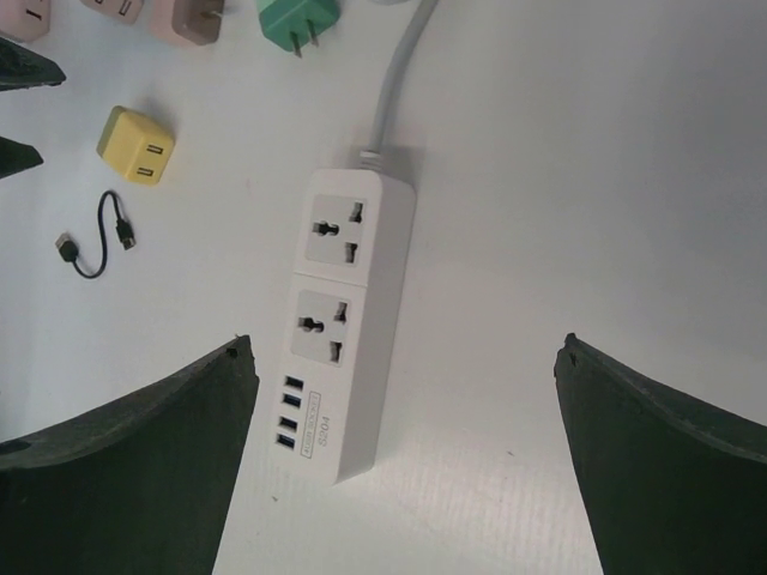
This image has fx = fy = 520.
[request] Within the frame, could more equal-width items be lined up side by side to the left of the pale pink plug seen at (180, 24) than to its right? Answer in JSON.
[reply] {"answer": "no"}
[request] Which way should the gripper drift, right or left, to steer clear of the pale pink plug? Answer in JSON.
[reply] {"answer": "right"}
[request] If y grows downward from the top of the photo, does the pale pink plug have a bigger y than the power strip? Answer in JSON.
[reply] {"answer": "no"}
